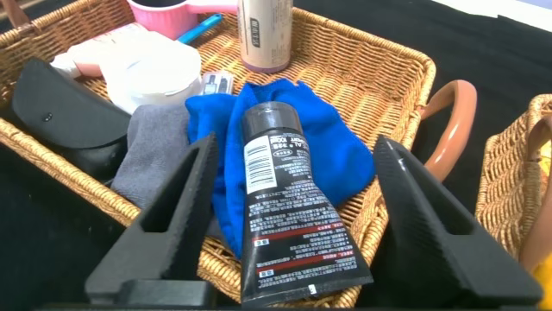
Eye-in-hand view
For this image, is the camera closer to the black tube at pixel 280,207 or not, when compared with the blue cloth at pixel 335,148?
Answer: Yes
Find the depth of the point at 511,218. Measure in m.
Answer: Approximately 0.210 meters
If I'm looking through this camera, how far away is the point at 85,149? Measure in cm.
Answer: Approximately 24.5 centimeters
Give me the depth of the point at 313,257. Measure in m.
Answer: Approximately 0.157 meters
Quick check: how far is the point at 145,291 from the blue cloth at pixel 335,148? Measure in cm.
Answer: Approximately 20.6 centimeters
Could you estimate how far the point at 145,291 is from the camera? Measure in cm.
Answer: Approximately 6.2 centimeters
